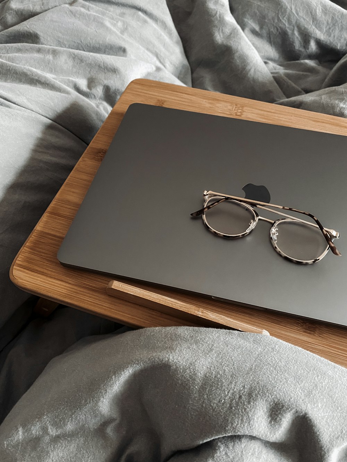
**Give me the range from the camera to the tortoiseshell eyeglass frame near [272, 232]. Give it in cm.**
The depth is 50cm.

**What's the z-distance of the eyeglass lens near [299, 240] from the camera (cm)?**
49cm or so.

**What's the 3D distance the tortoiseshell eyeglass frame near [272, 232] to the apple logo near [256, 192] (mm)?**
It comes to 52mm.

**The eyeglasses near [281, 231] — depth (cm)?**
The eyeglasses near [281, 231] sits about 50cm away.

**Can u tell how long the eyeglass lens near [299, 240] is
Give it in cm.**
It comes to about 5cm.

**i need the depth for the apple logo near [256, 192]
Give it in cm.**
Maybe 53cm.

